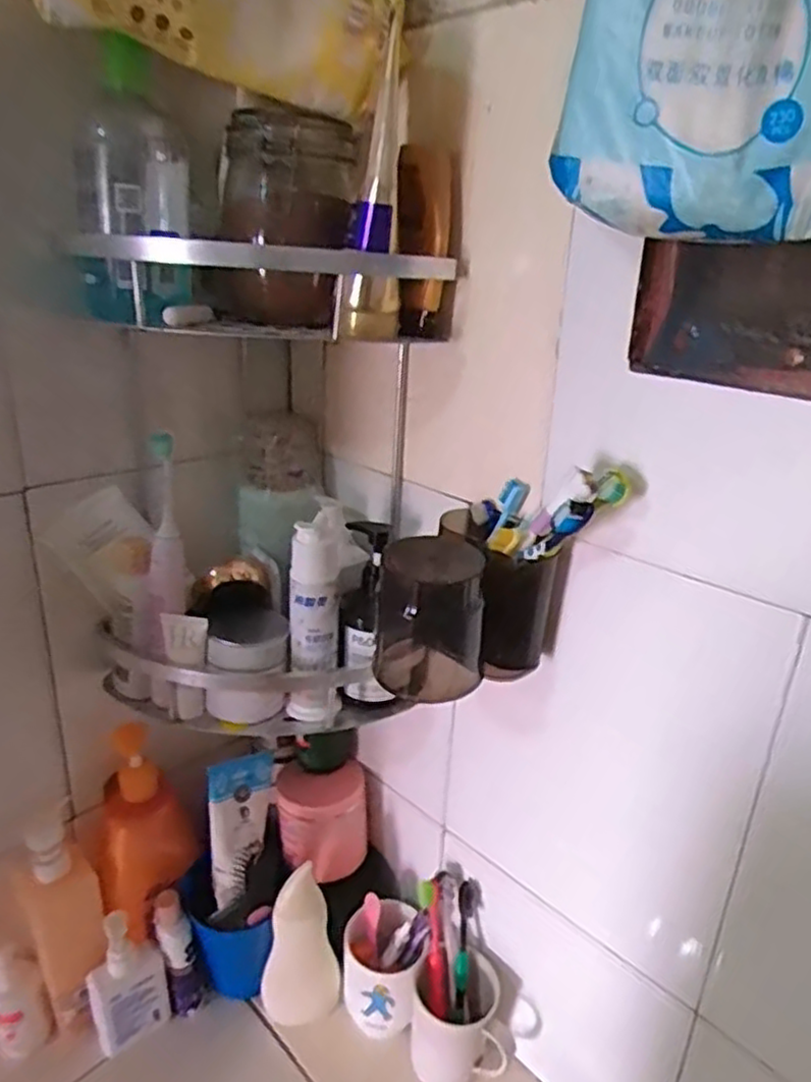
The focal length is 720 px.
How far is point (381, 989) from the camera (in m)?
0.661
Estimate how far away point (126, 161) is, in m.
0.432
